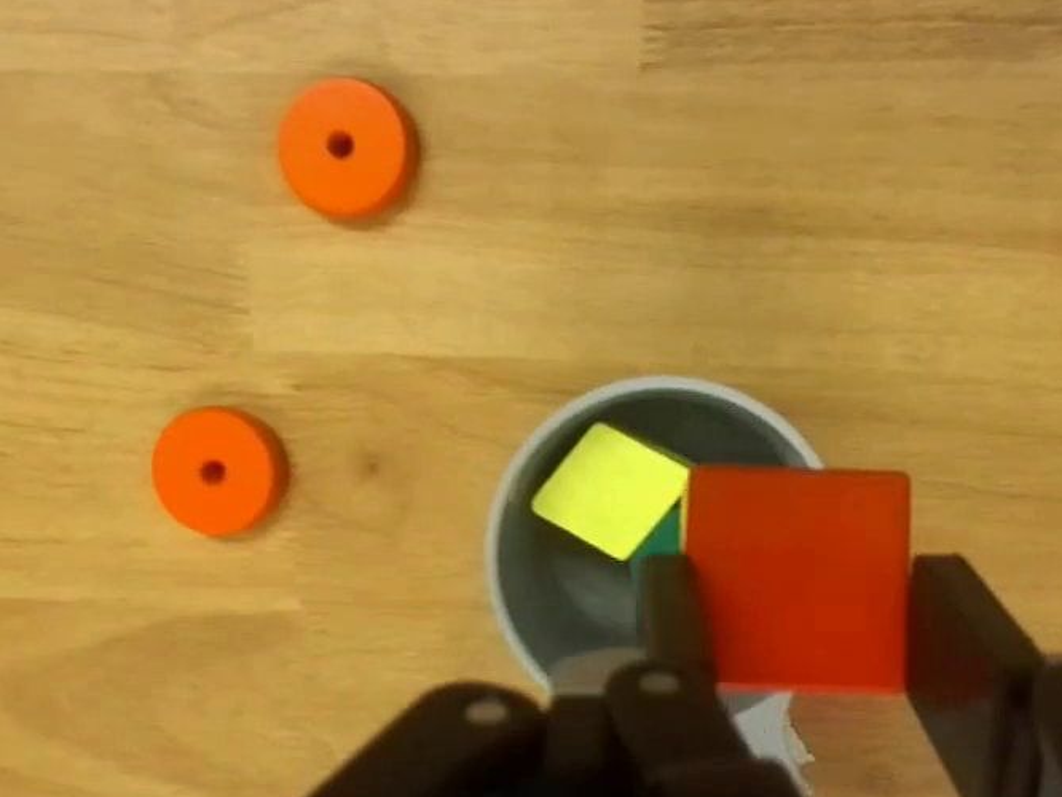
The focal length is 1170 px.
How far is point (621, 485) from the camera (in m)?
0.29
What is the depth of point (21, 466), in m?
0.34
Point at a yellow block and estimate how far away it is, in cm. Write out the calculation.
Location: (609, 493)
Edge pixels: (583, 539), (638, 442)
Apparent size = √((638 - 583)² + (539 - 442)²) = 112 px
True size ≈ 2.8 cm
Distance from the camera = focal length · true size / apparent size = 1170 · 2.8 / 112 = 29.2 cm
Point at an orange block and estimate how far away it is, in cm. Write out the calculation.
Location: (794, 533)
Edge pixels: (797, 469), (797, 690)
Apparent size = 690 - 469 = 221 px
True size ≈ 3.3 cm
Distance from the camera = focal length · true size / apparent size = 1170 · 3.3 / 221 = 17.5 cm
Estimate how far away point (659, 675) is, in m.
0.13
